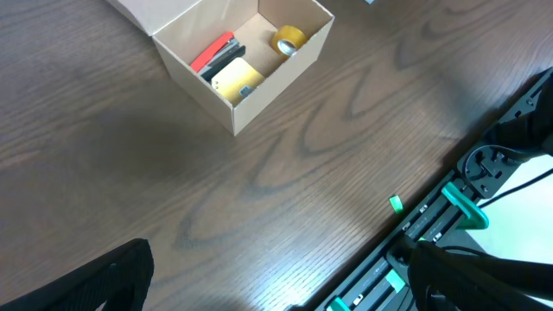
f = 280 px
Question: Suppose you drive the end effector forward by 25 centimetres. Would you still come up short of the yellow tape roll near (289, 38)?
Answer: yes

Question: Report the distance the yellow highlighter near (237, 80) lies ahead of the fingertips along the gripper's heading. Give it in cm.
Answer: 35.9 centimetres

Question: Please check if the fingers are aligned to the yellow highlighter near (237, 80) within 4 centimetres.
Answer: no

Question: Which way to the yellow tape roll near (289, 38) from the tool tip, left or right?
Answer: right

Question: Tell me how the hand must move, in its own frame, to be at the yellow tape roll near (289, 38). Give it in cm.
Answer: right by 1.5 centimetres; up by 4.6 centimetres; forward by 37.5 centimetres

